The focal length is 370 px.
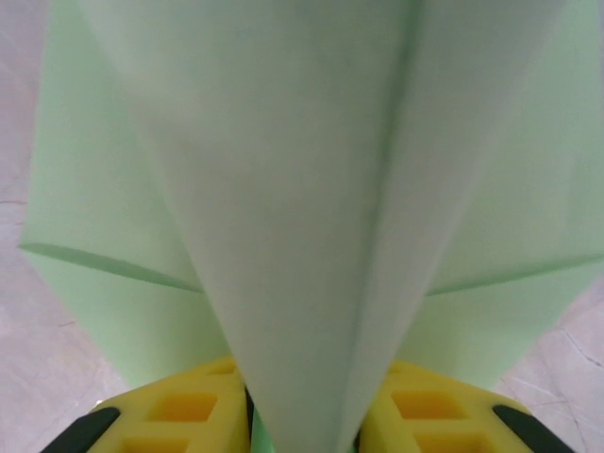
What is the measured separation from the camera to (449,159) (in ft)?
0.22

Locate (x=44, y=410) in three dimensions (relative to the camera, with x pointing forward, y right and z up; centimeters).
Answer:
(10.2, -7.0, -5.1)

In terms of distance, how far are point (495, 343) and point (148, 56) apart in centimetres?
9.4

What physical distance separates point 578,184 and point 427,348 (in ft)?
0.15

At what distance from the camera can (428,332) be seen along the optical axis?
0.268ft

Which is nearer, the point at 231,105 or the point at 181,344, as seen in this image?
the point at 231,105

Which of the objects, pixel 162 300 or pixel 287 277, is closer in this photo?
pixel 287 277

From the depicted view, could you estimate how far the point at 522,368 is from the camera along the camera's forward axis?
0.312 feet

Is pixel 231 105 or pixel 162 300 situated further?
pixel 162 300

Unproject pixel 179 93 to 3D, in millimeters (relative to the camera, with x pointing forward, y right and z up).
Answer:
(63, -20, 23)

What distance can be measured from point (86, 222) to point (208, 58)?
43 mm

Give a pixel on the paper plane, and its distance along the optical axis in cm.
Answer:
(283, 189), 5.9 cm

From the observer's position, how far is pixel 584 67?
66 millimetres

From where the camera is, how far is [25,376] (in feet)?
0.32

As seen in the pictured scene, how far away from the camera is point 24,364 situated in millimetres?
96

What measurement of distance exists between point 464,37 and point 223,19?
38 millimetres

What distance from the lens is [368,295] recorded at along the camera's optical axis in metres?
0.07

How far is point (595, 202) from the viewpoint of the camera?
0.245 ft
